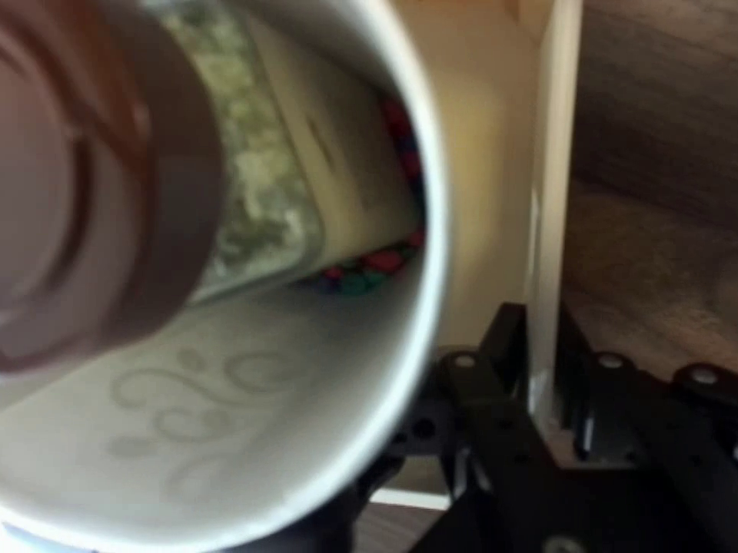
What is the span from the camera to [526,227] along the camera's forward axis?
18.0 centimetres

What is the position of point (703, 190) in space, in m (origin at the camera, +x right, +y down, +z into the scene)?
(0.102, -0.026, 0.164)

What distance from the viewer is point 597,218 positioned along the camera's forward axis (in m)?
0.17

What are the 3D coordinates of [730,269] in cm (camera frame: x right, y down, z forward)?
(11.3, -0.2, 16.6)

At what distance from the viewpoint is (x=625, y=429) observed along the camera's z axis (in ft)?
0.32

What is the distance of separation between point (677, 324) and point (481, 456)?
4.70 inches

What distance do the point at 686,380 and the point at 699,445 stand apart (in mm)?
29

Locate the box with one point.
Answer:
(554,154)

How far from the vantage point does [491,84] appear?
17.0cm

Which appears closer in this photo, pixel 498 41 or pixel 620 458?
pixel 620 458

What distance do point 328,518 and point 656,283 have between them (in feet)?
0.45

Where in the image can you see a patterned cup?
(232,431)

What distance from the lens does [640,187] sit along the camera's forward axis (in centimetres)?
16.9

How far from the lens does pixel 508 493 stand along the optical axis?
79 millimetres

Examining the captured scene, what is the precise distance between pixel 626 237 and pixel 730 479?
0.11 m

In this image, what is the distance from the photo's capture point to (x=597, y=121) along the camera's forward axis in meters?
0.17

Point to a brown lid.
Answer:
[1, 177]

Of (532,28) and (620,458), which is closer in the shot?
(620,458)

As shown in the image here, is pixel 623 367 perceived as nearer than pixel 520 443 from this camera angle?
No

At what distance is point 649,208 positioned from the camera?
0.17 metres
